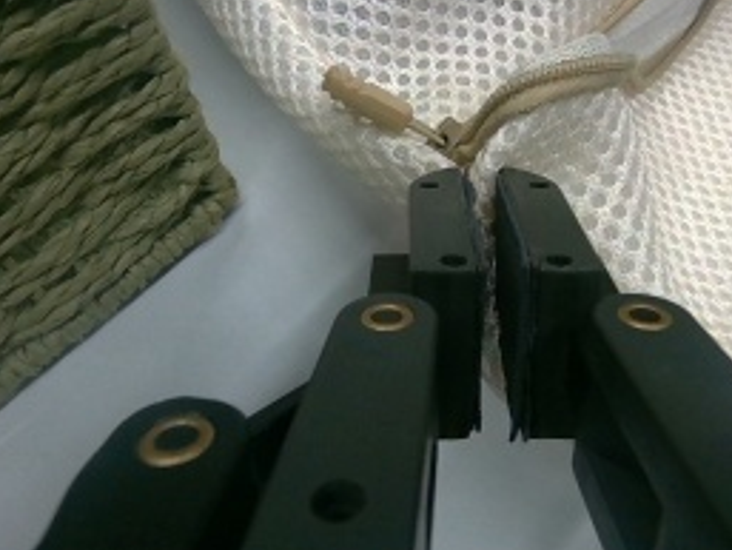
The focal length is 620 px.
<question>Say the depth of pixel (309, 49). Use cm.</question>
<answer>Roughly 11 cm.</answer>
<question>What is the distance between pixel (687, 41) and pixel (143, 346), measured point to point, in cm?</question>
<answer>roughly 15 cm</answer>
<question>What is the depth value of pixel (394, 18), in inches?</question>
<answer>4 in from the camera.</answer>
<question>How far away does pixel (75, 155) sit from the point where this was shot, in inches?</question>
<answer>Close to 4 in.</answer>
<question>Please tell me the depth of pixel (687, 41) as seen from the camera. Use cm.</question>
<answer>15 cm.</answer>
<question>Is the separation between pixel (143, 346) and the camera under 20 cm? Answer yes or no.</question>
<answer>yes</answer>
